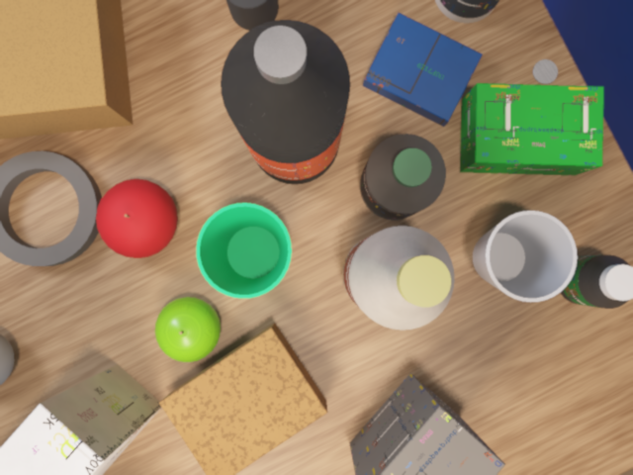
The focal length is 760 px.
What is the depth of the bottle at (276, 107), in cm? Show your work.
Real size ~ 8.5 cm
Edge pixels: (237, 130), (347, 67)
Size in the image = sqrt((347 - 237)**2 + (130 - 67)**2) = 127 px
Depth = focal length * real size / size in the image = 760 * 8.5 / 127 = 50.9 cm
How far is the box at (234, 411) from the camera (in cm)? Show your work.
Real size ~ 12.3 cm
Edge pixels: (187, 444), (303, 366)
Size in the image = sqrt((303 - 187)**2 + (444 - 366)**2) = 140 px
Depth = focal length * real size / size in the image = 760 * 12.3 / 140 = 66.8 cm
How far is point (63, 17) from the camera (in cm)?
65.5
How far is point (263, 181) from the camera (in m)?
0.747
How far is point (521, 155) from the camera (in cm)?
67.3
